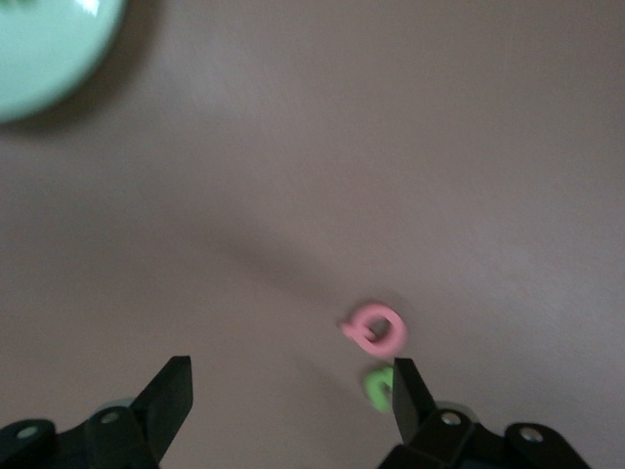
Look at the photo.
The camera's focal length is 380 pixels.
In the end effector's frame, the green plate @ (55, 41)'s up/down displacement from the approach line is 180mm up.
The depth of the green plate @ (55, 41) is 238mm.
Centering the tool tip on the green plate @ (55, 41) calls for a sideways translation of 155mm to the left.
